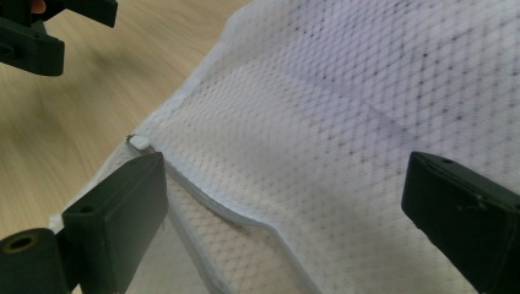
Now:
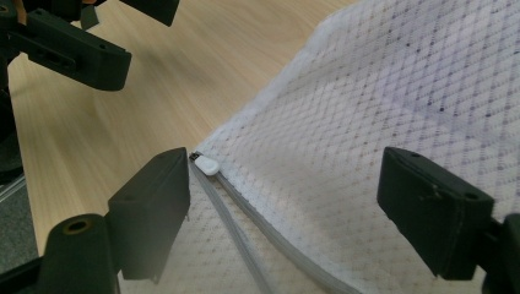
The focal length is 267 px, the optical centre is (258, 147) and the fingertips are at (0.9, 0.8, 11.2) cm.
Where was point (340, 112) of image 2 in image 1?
[251, 89]
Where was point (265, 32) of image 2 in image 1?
[195, 32]
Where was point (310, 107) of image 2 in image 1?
[227, 87]
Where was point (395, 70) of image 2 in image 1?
[289, 50]
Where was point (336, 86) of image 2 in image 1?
[246, 68]
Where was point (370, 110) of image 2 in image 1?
[274, 85]
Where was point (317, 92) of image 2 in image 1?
[232, 74]
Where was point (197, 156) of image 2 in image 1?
[132, 136]
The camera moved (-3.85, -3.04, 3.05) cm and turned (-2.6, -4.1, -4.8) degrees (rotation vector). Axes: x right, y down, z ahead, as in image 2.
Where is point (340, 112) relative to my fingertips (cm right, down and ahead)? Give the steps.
Same point in image 1: (251, 89)
Lens distortion: small
Corrected for the turn = (251, 89) rotated by (2.6, 4.1, 4.8) degrees = (276, 77)
Disparity in x = 276 - 340 = -64 px
Pixels from centre = 276 - 258 = 18 px
Depth = (focal length * move right - pixels from centre * move ahead) / disparity = (267 * (-3.85) - 18 * 3.05) / (-64) = (-1027.95 - 54.9) / (-64) = -1082.85 / (-64) = 16.9 cm
Right of the camera = (x - centre x) * depth / focal length = (340 - 258) * 16.9 / 267 = 5.2 cm
Down from the camera = (y - centre y) * depth / focal length = (112 - 147) * 16.9 / 267 = -2.2 cm
From the fingertips = (right, down, depth) - fingertips = (5.2, -2.2, 16.9) - (0.9, 0.8, 11.2) = (4.3, -3.0, 5.7) cm
Would the fingertips close on that exact spot? no
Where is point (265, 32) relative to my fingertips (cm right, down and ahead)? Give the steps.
Same point in image 1: (195, 32)
Lens distortion: small
Corrected for the turn = (195, 32) rotated by (2.6, 4.1, 4.8) degrees = (224, 15)
Disparity in x = 224 - 265 = -41 px
Pixels from centre = 224 - 258 = -34 px
Depth = (focal length * move right - pixels from centre * move ahead) / disparity = (267 * (-3.85) - (-34) * 3.05) / (-41) = (-1027.95 - (-103.7)) / (-41) = -924.25 / (-41) = 22.5 cm
Right of the camera = (x - centre x) * depth / focal length = (265 - 258) * 22.5 / 267 = 0.6 cm
Down from the camera = (y - centre y) * depth / focal length = (32 - 147) * 22.5 / 267 = -9.7 cm
From the fingertips = (right, down, depth) - fingertips = (0.6, -9.7, 22.5) - (0.9, 0.8, 11.2) = (-0.3, -10.5, 11.3) cm
Would the fingertips close on that exact spot? no
